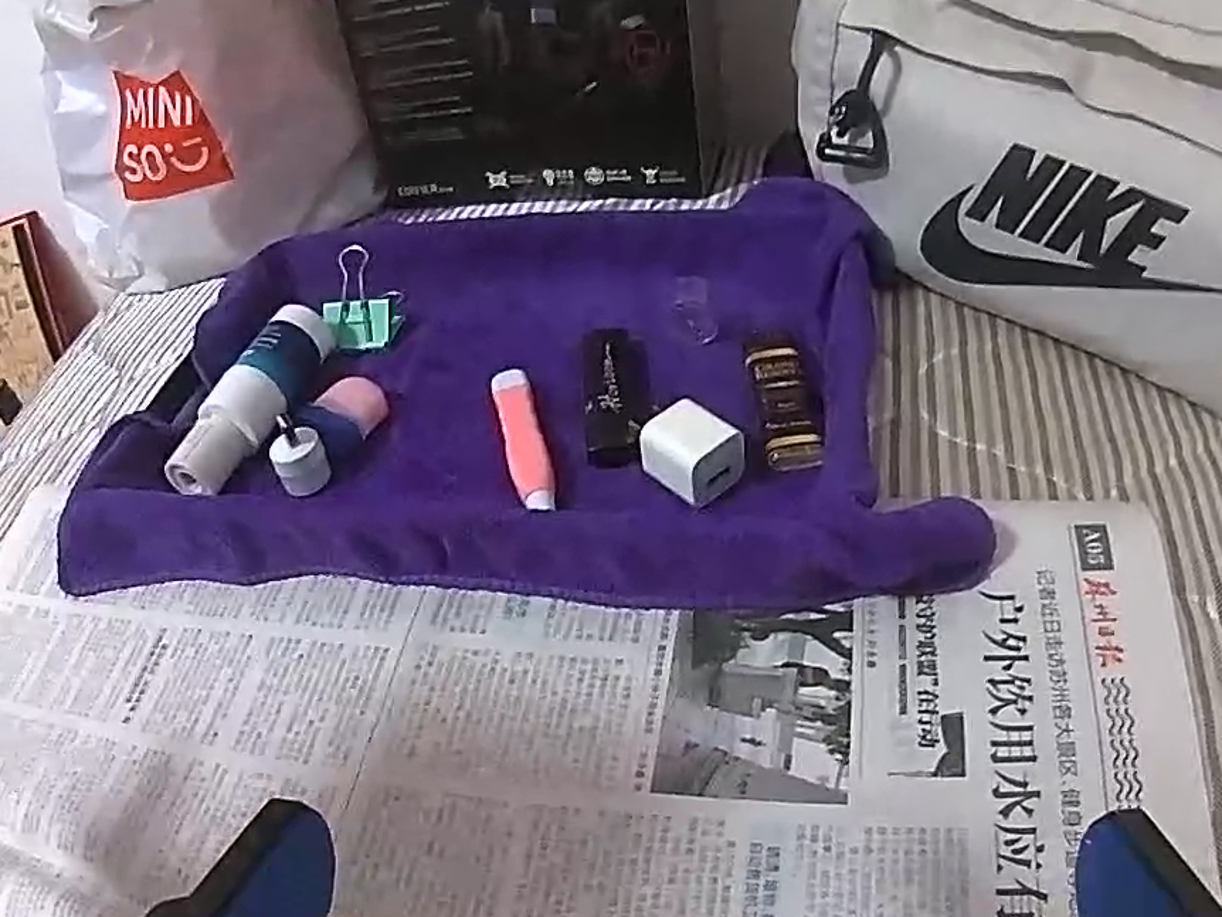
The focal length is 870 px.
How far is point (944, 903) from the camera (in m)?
0.227
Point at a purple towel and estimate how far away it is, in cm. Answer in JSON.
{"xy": [495, 291], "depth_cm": 43.2}
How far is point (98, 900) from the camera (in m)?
0.234
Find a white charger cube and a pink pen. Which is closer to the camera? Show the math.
White charger cube: at (692, 451), depth ~ 31.0 cm
Pink pen: at (512, 393), depth ~ 36.0 cm
Depths: 31.0 < 36.0
Answer: white charger cube
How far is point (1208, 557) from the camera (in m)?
0.299
